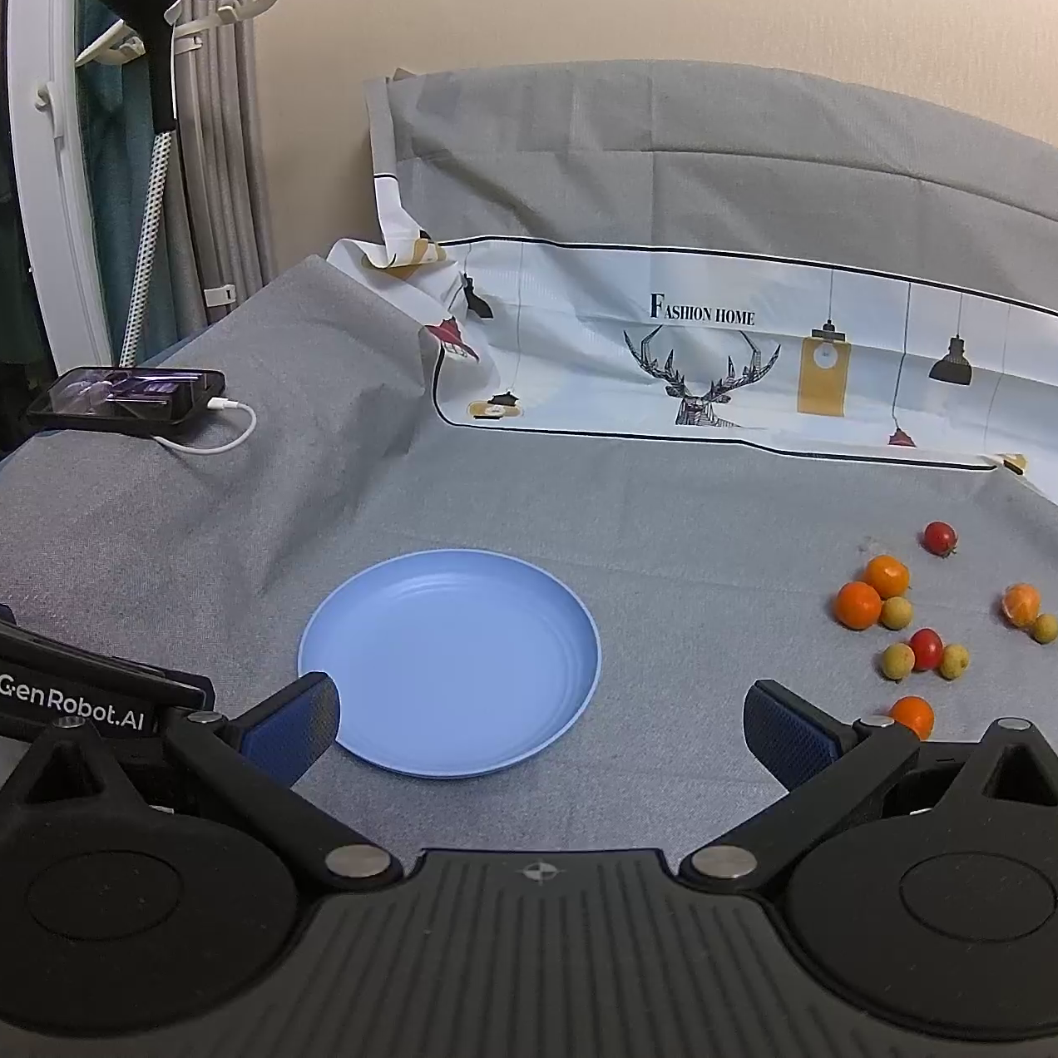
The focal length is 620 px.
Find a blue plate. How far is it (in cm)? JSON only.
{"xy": [462, 661], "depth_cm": 41.2}
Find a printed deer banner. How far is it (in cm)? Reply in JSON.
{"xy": [804, 358], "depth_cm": 67.8}
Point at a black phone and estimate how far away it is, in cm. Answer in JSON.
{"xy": [92, 398], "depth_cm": 36.5}
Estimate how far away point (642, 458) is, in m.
0.63
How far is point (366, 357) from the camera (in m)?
0.54
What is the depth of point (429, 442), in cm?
64.5
